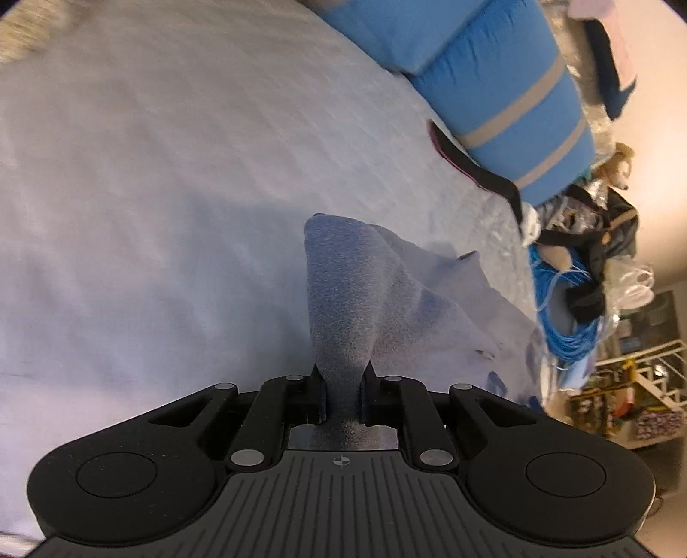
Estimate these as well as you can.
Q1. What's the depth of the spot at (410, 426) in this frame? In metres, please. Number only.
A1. 0.074

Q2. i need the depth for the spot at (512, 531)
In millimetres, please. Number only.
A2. 37

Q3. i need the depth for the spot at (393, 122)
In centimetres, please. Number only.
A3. 34.8

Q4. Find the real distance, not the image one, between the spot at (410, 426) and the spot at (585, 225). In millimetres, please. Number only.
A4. 1038

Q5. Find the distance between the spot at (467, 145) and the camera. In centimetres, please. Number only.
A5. 56.9

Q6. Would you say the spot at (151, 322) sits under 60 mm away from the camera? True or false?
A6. false

